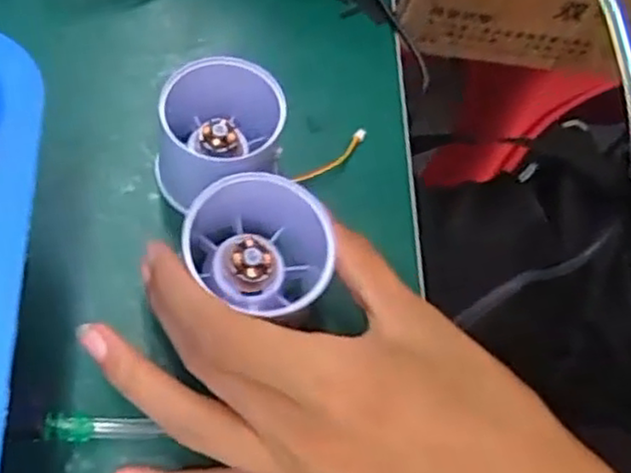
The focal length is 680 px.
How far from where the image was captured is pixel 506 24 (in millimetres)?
682

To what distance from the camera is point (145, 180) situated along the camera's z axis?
30.9cm

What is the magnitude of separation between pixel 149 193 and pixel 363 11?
15.9 centimetres

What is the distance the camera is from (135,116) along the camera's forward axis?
12.72 inches

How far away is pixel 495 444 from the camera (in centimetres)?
23.4

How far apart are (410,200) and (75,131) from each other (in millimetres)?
161

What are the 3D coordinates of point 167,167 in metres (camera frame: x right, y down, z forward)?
(-0.069, -0.032, 0.313)

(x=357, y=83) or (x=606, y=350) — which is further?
(x=606, y=350)

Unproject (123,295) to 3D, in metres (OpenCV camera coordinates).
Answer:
(-0.081, 0.026, 0.283)

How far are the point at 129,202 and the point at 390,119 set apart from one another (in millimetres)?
132

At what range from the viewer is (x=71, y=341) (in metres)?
0.27

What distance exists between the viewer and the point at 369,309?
9.91 inches

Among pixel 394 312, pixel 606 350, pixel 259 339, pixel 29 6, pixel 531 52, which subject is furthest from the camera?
pixel 531 52

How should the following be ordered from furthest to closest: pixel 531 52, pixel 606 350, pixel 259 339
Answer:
pixel 531 52 → pixel 606 350 → pixel 259 339

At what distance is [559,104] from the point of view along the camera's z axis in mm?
850

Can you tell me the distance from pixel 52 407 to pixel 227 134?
0.13 m

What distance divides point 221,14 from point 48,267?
17.6 centimetres

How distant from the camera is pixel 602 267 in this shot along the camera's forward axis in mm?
440

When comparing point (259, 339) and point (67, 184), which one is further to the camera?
point (67, 184)

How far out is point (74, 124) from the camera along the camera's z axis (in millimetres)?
318

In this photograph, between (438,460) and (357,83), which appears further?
(357,83)

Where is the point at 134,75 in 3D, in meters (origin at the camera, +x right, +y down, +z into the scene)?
(-0.092, -0.082, 0.335)

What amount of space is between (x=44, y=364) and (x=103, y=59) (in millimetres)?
162
